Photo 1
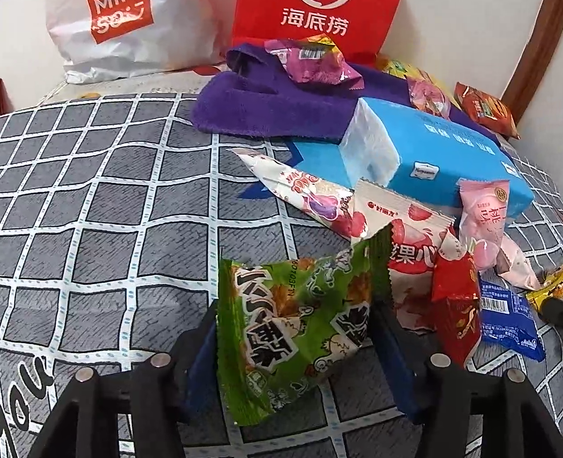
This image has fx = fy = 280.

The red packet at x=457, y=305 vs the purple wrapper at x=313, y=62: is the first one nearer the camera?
Yes
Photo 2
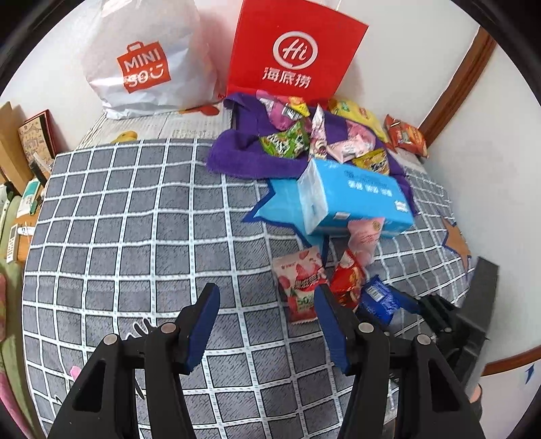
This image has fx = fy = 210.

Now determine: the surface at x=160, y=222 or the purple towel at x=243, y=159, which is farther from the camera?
The purple towel at x=243, y=159
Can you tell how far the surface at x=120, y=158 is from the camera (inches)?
9.1 inches
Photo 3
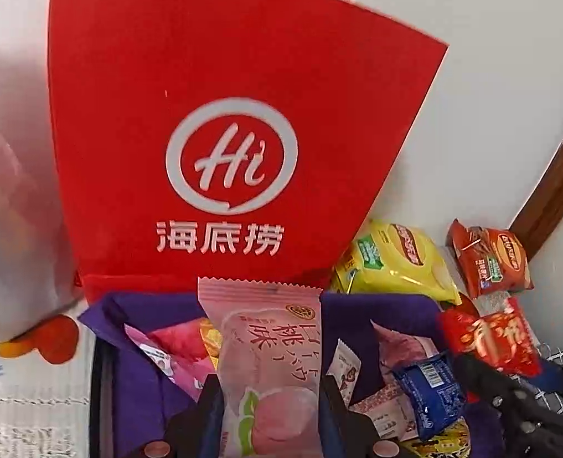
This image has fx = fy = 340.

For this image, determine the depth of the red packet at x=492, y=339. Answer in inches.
6.1 inches
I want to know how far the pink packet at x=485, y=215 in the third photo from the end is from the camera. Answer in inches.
5.6 inches
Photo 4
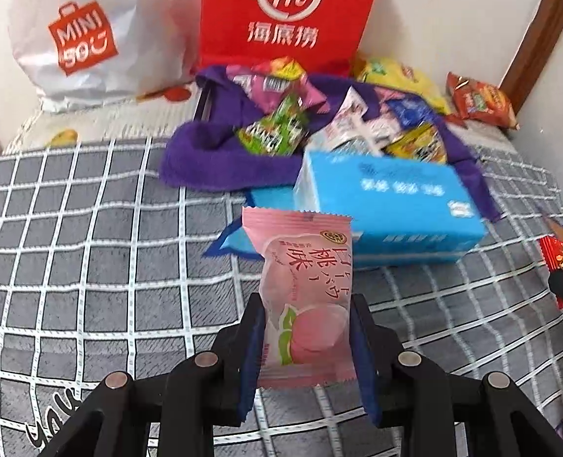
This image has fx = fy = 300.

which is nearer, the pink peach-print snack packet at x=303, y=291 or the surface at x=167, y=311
The pink peach-print snack packet at x=303, y=291
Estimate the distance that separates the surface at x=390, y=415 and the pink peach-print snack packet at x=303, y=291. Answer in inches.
2.0 inches
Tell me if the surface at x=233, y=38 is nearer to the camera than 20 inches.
Yes
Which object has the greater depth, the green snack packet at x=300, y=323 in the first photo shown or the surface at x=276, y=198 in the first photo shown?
The surface at x=276, y=198 in the first photo shown
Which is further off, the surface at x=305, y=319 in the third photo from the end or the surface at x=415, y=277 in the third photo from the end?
The surface at x=415, y=277 in the third photo from the end
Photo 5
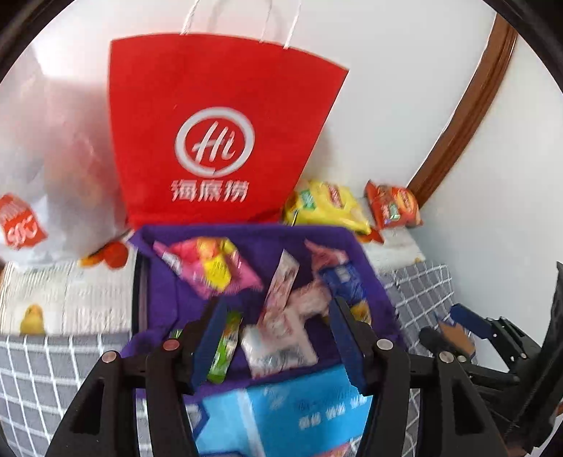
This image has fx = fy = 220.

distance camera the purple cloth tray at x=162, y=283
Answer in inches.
9.4 inches
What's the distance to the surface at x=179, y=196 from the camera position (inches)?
9.9 inches
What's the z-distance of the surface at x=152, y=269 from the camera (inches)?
9.6 inches
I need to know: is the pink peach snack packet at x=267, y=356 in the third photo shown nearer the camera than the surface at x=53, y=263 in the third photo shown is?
Yes
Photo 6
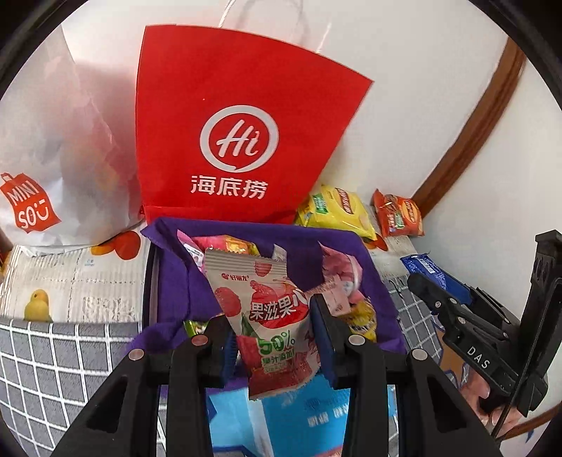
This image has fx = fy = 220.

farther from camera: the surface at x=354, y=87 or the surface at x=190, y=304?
The surface at x=190, y=304
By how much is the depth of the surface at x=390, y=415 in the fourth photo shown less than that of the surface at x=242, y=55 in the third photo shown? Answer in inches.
4.2 inches
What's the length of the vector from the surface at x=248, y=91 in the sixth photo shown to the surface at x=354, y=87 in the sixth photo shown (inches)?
4.2 inches
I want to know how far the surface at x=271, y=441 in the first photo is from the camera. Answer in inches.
3.2 inches
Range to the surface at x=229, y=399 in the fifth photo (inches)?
7.0 inches
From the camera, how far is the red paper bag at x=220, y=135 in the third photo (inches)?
7.8 inches
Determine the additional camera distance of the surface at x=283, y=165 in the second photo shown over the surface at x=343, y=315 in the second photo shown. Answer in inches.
7.0 inches
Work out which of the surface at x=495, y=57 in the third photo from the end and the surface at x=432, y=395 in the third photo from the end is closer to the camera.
The surface at x=432, y=395 in the third photo from the end
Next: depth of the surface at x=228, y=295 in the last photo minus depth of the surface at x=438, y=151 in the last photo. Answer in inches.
-13.3 inches
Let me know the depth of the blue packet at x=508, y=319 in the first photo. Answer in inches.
4.7 inches
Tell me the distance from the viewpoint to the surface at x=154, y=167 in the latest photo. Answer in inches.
8.0 inches
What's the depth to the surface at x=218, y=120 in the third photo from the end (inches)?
13.0 inches
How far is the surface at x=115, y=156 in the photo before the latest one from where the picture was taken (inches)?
7.0 inches
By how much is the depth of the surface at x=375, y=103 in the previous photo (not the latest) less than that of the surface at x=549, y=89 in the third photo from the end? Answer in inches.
3.0 inches
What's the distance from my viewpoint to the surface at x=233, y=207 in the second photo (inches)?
9.6 inches
